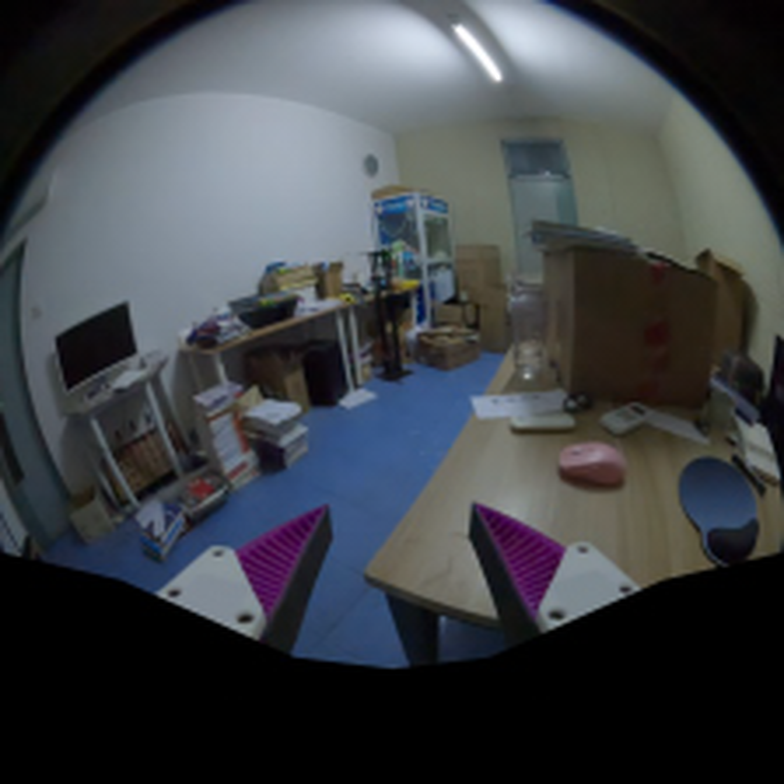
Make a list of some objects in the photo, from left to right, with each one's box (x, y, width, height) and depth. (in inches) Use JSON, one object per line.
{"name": "stack of books", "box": [136, 500, 50, 60], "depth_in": 41.9}
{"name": "stack of books", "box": [242, 399, 66, 70], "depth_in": 61.9}
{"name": "large cardboard box", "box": [245, 346, 67, 67], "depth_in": 81.9}
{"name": "black computer tower", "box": [301, 340, 45, 66], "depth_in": 88.8}
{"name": "large cardboard box", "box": [416, 326, 64, 45], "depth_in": 107.1}
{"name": "large cardboard box", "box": [434, 301, 46, 28], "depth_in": 123.2}
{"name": "large cardboard box", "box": [455, 245, 49, 56], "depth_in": 117.5}
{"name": "white paper sheet", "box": [472, 388, 95, 32], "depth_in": 22.7}
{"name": "large cardboard box", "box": [480, 284, 31, 70], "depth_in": 122.6}
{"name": "clear plastic bottle", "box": [508, 273, 38, 109], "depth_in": 24.7}
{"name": "pink computer mouse", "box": [560, 441, 66, 45], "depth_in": 13.6}
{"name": "white calculator", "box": [602, 402, 46, 32], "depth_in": 17.2}

